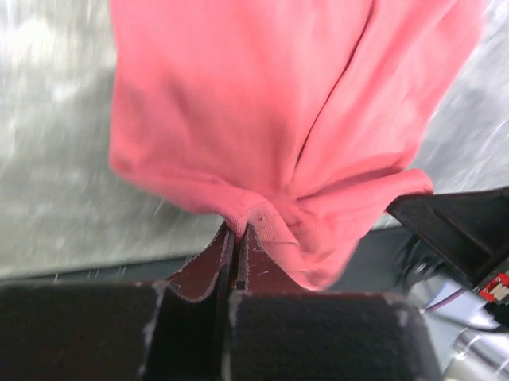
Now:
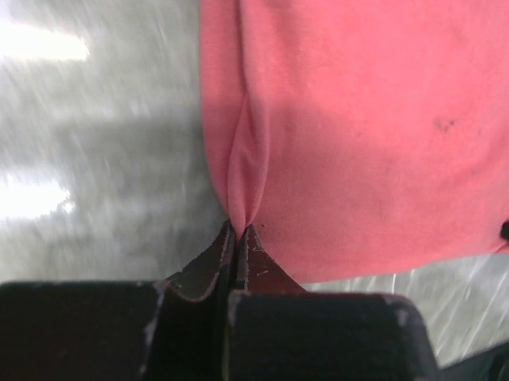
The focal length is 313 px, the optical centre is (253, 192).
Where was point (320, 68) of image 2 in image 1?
out of view
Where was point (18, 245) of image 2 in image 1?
out of view
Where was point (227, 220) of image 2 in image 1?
moved
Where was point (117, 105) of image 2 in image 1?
out of view
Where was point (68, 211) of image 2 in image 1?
out of view
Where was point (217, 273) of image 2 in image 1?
on the gripper
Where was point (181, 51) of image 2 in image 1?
out of view
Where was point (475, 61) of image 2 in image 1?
out of view
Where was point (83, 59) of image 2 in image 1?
out of view
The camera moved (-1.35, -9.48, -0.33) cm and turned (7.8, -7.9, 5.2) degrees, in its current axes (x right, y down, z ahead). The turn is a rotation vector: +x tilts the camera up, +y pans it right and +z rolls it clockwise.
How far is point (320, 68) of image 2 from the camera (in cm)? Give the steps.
Same point in image 1: out of view, so can't triangulate
Estimated depth ≈ 14.7 cm
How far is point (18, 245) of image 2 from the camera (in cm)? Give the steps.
Same point in image 1: out of view, so can't triangulate
Estimated depth ≈ 11.8 cm
